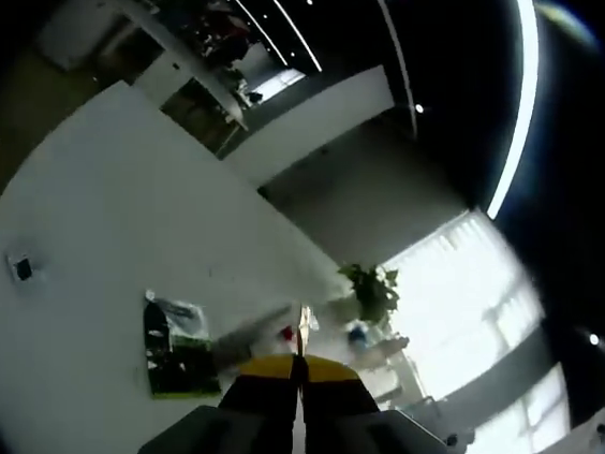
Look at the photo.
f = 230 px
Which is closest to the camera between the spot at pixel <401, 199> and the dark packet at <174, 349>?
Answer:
The dark packet at <174, 349>
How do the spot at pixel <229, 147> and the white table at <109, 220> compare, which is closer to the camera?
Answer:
The white table at <109, 220>
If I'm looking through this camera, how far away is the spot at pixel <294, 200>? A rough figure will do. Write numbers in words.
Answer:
Three hundred thirty-three centimetres
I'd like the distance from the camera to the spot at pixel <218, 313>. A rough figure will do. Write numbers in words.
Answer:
Thirty-nine centimetres
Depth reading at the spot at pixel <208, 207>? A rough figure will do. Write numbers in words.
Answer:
Fifty-nine centimetres
